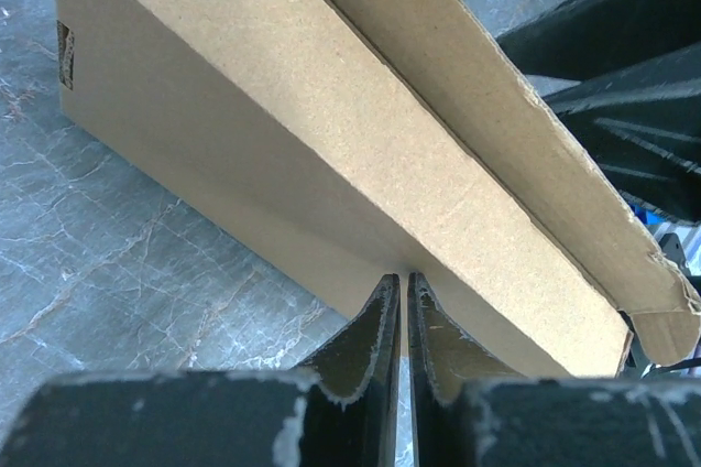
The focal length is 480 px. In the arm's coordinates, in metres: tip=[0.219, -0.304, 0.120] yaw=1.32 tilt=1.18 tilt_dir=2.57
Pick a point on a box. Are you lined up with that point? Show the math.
Box: pixel (276, 109)
Spot straight below the gripper: (403, 285)
Offset right in the picture: about -0.051 m
Offset up in the picture: about 0.037 m
Picture right, in the arm's axes = (cos(yaw), sin(yaw)) = (cos(1.32), sin(1.32)) = (0.248, 0.969)
Picture up, in the arm's axes = (-sin(yaw), cos(yaw)) = (-0.969, 0.248)
Move = offset right * picture right + offset up * picture up = -0.051 * (0.248, 0.969) + 0.037 * (-0.969, 0.248) = (-0.049, -0.040) m
New position = tip + move = (0.219, -0.304) + (-0.049, -0.040) = (0.170, -0.344) m
Distance to move = sqrt((-0.049)^2 + (-0.040)^2) = 0.063 m
Lined up (within 0.02 m)? 0.063 >= 0.02, so no
